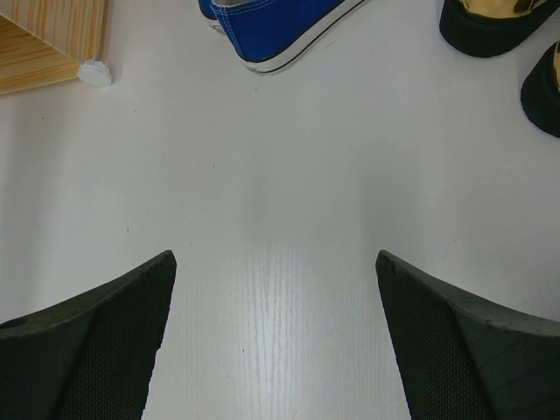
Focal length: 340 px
<question>Camera view: the shiny gold black-soled shoe at (481, 28) left or right of the gripper?</question>
<answer>right</answer>
<question>Measure the gap from the fingertips to the blue sneaker at (271, 32).</question>
<answer>about 0.234 m</answer>
<question>How far should the end effector advance along its axis to be level with the shiny gold black-soled shoe at (481, 28)?</question>
<answer>about 0.183 m</answer>
